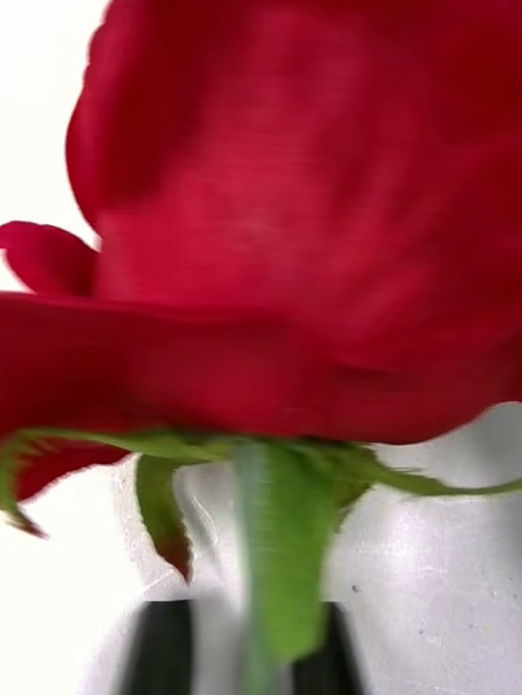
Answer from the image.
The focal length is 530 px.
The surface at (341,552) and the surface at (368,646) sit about 0.019 metres from each other.
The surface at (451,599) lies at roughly 0.107 metres from the camera.
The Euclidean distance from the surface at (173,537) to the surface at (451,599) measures 0.058 metres.
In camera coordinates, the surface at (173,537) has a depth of 0.102 metres.
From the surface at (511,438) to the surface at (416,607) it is 0.040 metres.
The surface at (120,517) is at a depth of 0.106 metres.
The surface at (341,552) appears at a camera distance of 0.107 metres.
